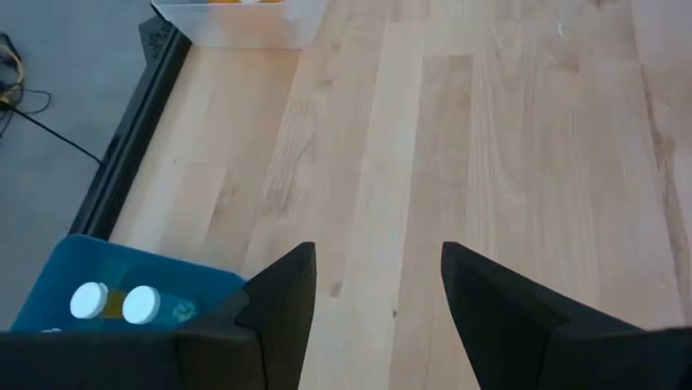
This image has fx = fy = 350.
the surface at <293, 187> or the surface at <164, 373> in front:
the surface at <164, 373>
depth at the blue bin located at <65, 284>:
286 mm
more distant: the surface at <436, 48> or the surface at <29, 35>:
the surface at <29, 35>
